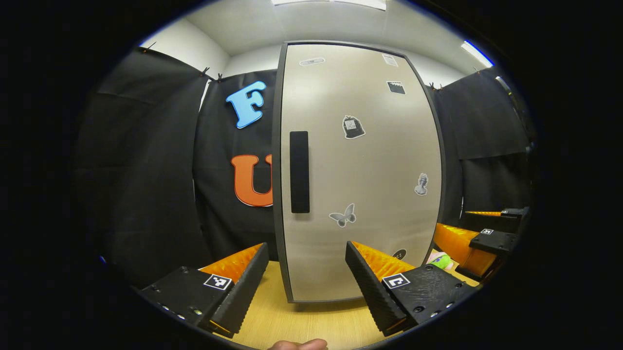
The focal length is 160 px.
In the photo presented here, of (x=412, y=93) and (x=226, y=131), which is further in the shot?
(x=226, y=131)

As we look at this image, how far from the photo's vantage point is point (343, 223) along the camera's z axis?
26.1cm

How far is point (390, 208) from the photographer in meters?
0.262

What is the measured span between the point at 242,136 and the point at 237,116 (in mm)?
154

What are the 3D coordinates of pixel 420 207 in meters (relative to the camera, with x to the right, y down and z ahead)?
(0.233, 0.076, 0.262)

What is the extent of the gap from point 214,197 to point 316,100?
75.9 cm

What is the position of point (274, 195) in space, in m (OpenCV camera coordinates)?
(-0.063, 0.040, 0.270)

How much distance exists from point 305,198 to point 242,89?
3.085ft

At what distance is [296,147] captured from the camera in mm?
246

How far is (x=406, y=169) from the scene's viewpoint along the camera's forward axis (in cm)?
26.3

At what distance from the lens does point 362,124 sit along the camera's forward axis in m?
0.263

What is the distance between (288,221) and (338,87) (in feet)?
1.016

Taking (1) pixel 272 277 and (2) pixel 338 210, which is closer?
(2) pixel 338 210

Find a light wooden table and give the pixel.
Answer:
(292, 321)

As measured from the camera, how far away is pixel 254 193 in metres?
0.733

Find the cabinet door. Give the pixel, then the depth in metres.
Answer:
(360, 170), 0.262 metres

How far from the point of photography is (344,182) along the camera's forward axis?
261 mm

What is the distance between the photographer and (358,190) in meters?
0.261
